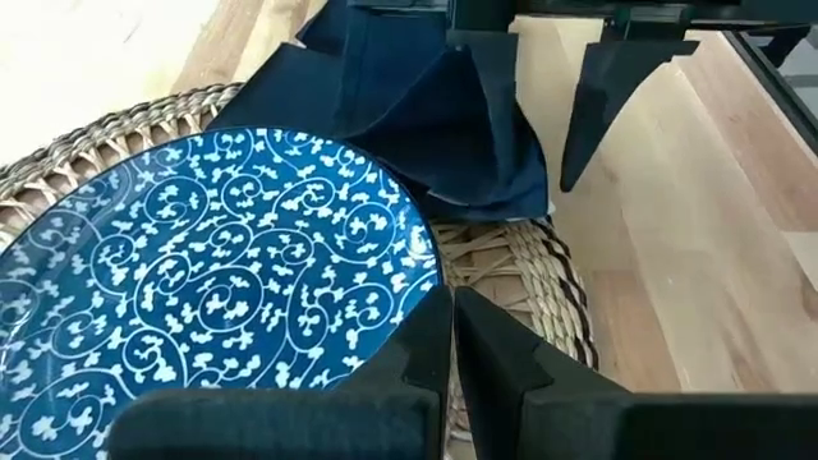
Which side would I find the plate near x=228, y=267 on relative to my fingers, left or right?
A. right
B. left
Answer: B
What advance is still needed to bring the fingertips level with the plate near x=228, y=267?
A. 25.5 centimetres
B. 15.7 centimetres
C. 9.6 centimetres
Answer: C
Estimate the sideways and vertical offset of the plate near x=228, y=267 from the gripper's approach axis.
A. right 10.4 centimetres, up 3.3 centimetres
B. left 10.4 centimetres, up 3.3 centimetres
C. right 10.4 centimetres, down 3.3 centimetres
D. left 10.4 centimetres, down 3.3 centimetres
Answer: D
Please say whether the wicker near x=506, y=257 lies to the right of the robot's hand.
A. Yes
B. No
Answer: A
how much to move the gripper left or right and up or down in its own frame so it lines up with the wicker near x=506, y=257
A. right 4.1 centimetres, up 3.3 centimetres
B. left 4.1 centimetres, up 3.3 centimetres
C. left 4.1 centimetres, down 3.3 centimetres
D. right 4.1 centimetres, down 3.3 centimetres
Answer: D
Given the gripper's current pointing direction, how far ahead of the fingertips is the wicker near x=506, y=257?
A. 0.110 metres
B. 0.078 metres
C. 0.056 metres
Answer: A
